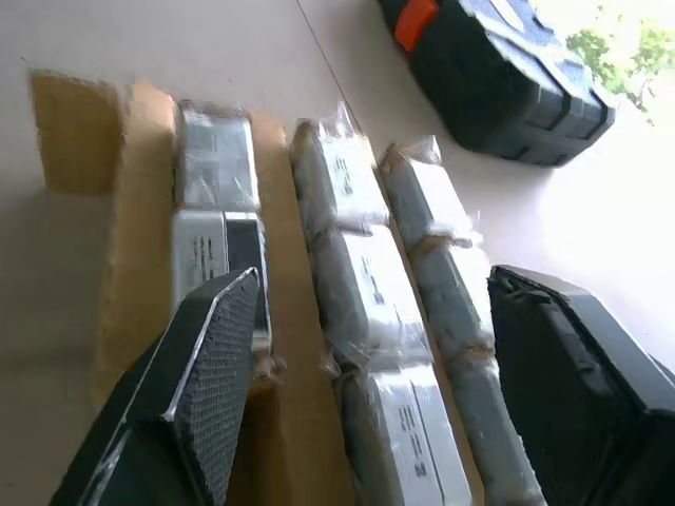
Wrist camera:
distance from the small silver-grey rectangular cameras at (364, 275) to the spot at pixel (452, 490) is roughly 6.5 cm
Relative to the camera, the small silver-grey rectangular cameras at (364, 275) sits at a depth of 13.5 cm.
The spot at pixel (533, 54) appears at a camera distance of 28.0 cm.
Measured point to point, the spot at pixel (543, 264) and the spot at pixel (155, 372) are 26.2 cm apart.
The picture puts the spot at pixel (155, 372) at a depth of 6.3 cm.
Judging by eye, the spot at pixel (312, 441) is 11.2 cm from the camera.
